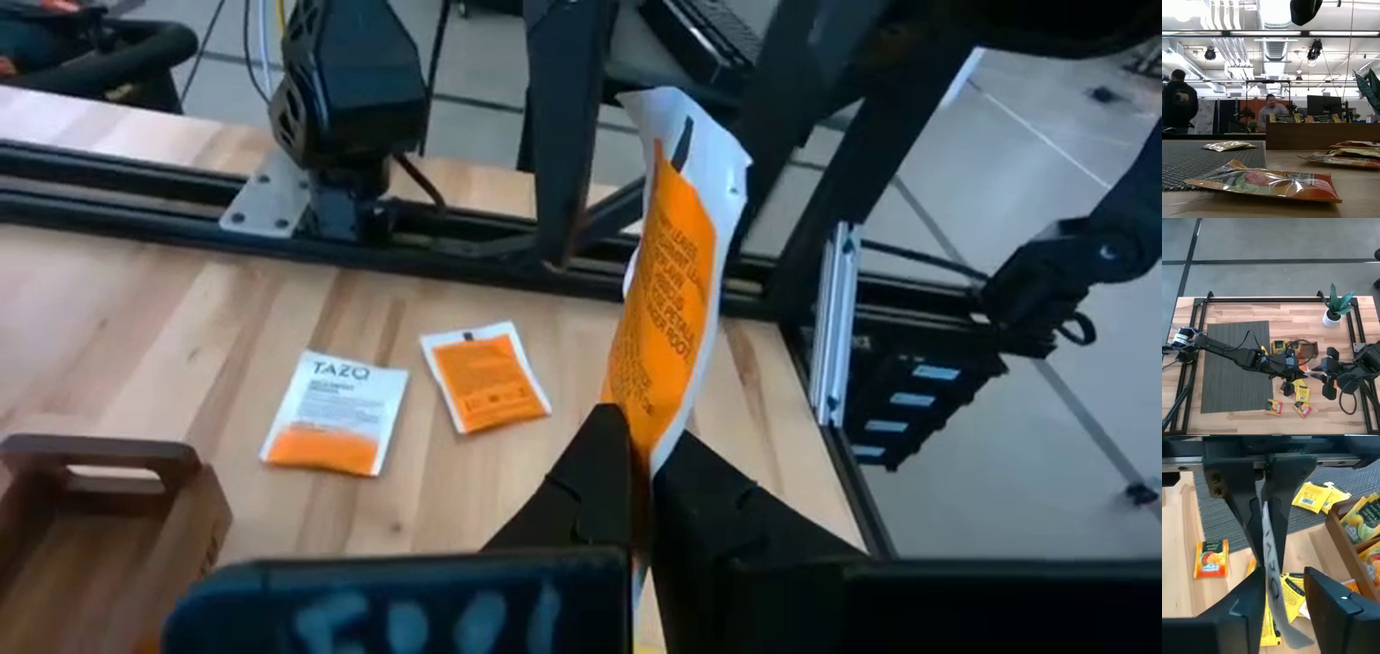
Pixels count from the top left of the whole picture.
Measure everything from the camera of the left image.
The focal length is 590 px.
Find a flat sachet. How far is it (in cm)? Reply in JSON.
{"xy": [337, 409], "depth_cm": 35.2}
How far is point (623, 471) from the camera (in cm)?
8.0
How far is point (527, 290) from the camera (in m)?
0.47
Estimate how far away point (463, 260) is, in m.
0.45
